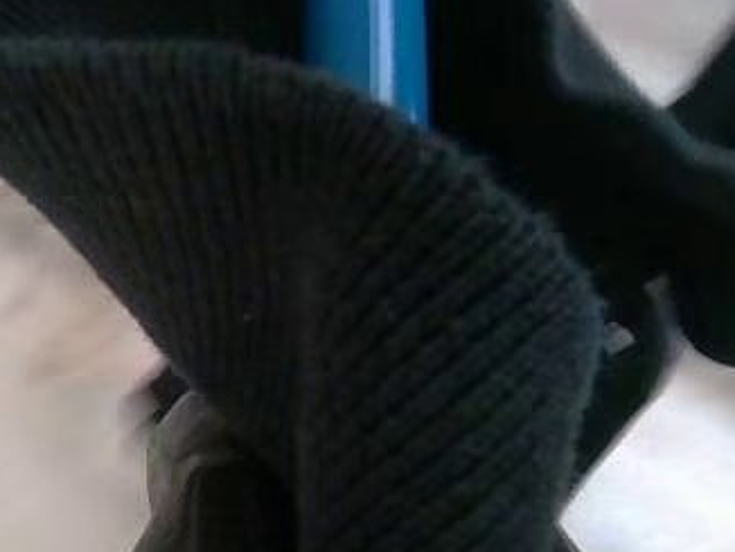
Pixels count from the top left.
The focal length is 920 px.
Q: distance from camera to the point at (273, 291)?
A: 0.062 meters
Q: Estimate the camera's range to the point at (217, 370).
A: 0.066 meters
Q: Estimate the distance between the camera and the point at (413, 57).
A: 0.083 meters
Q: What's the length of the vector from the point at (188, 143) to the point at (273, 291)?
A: 0.012 meters
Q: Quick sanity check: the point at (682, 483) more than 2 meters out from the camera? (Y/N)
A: N
